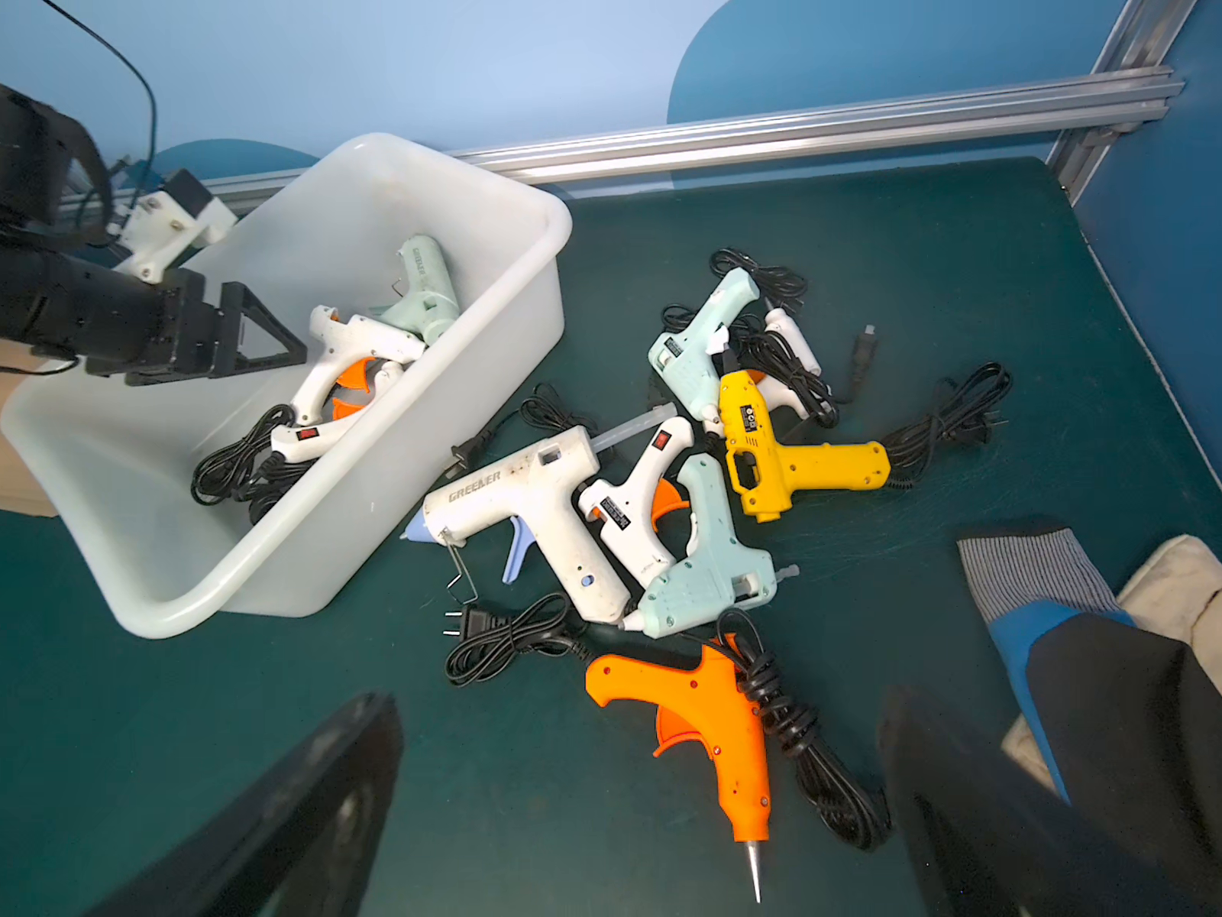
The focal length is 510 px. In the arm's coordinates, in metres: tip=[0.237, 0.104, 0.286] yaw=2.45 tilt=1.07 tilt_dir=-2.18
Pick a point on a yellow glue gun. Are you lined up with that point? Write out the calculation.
Yellow glue gun: pixel (785, 469)
Where the gripper would land, going straight down: (703, 786)
Error right in the picture ≈ 0.079 m
Error up in the picture ≈ 0.189 m
Picture right, in the arm's axes = (cos(yaw), sin(yaw)) = (cos(2.45), sin(2.45)) = (-0.770, 0.638)
Picture up, in the arm's axes = (-sin(yaw), cos(yaw)) = (-0.638, -0.770)
Move = error right · picture right + error up · picture up = 0.079 · (-0.770, 0.638) + 0.189 · (-0.638, -0.770) = (-0.181, -0.095) m
Goal = tip + move = (0.237, 0.104) + (-0.181, -0.095) = (0.056, 0.009) m
Length of the move = √((-0.181)² + (-0.095)²) = 0.204 m
Lined up (within 0.02 m)? 0.204 ≥ 0.02, so no
